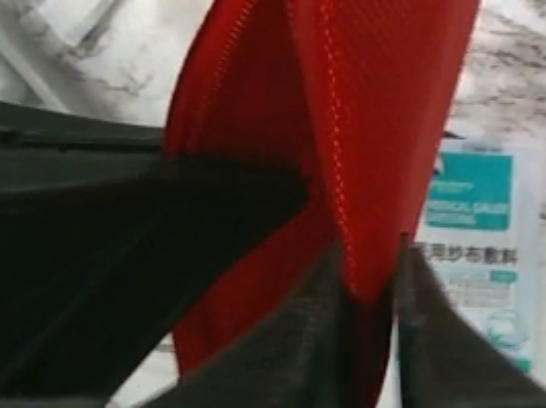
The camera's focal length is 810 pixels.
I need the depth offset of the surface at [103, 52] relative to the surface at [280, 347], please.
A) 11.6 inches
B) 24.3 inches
A) 11.6 inches
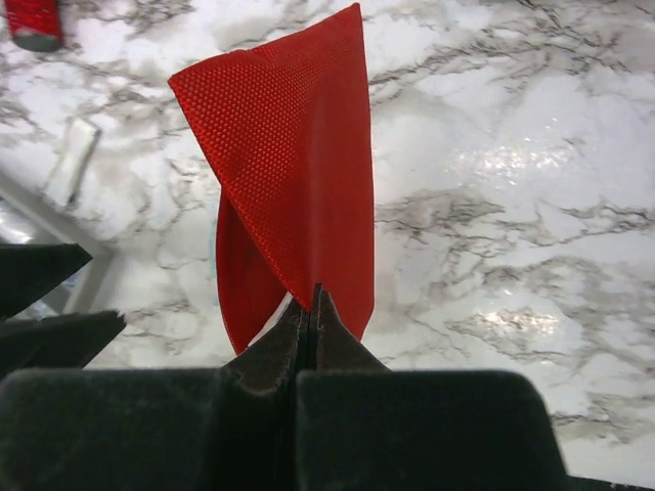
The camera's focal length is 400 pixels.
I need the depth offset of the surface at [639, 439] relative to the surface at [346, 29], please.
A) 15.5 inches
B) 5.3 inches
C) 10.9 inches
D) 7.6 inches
B) 5.3 inches
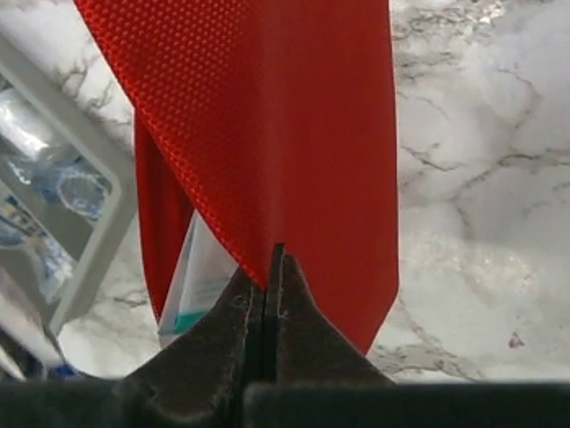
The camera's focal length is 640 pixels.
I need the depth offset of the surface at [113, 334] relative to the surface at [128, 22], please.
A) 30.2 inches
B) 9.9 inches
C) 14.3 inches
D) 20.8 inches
C) 14.3 inches
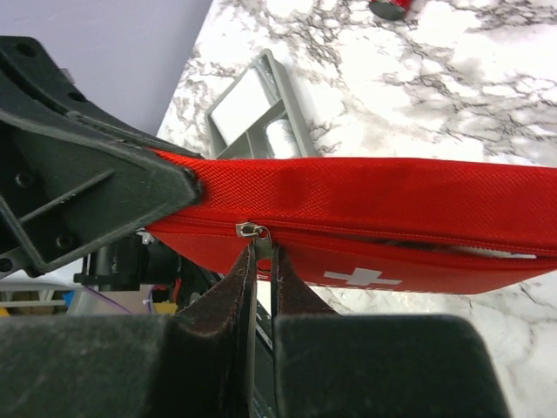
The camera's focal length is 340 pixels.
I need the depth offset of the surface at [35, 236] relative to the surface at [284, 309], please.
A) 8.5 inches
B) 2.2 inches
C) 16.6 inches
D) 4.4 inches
B) 2.2 inches
